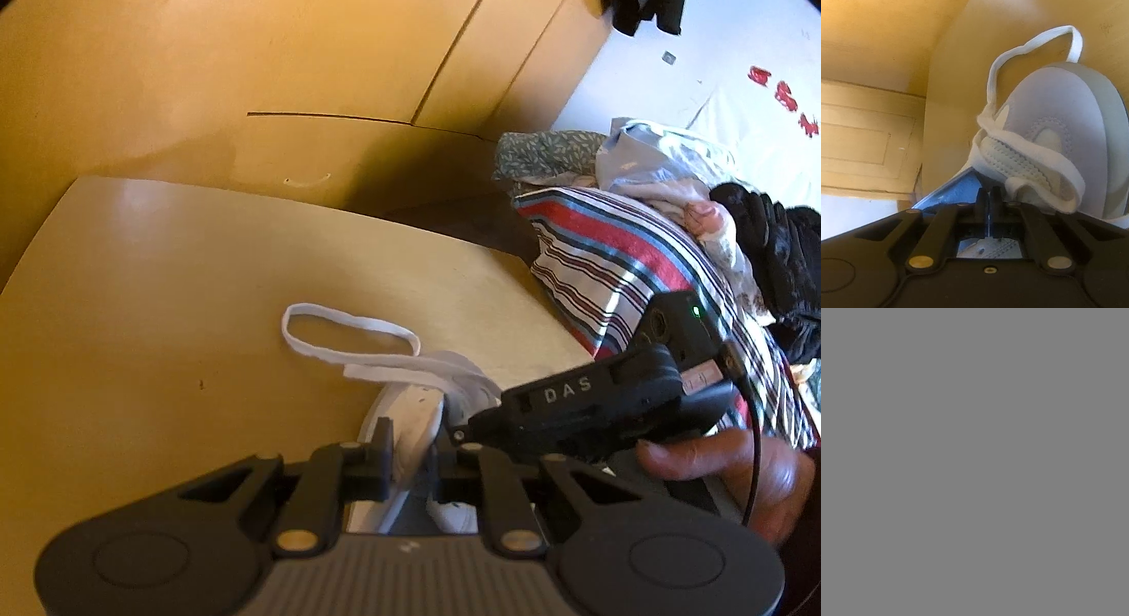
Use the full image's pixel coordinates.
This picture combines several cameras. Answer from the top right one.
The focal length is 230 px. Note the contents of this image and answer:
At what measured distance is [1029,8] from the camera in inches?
8.60

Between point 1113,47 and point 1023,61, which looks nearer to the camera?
point 1113,47

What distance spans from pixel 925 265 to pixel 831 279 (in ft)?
0.093

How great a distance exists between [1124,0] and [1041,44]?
3.78 inches

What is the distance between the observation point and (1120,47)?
0.429 ft

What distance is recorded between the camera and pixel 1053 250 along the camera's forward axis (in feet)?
0.210

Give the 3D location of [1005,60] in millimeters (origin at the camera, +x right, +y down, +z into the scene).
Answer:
(34, -108, 252)

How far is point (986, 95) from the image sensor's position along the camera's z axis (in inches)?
11.25

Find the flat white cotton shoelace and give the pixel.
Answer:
(1030, 156)

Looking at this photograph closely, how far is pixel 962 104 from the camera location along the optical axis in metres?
0.346

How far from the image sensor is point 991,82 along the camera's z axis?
0.888ft

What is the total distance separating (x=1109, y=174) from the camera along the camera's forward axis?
0.115m

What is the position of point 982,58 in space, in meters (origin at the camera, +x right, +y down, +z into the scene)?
(0.009, -0.131, 0.304)

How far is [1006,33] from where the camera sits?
0.255 meters

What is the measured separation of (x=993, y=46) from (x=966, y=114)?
10.4cm

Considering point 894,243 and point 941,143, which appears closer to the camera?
point 894,243

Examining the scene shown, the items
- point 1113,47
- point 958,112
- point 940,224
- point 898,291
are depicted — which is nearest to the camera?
point 898,291

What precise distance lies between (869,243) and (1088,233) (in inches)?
2.91
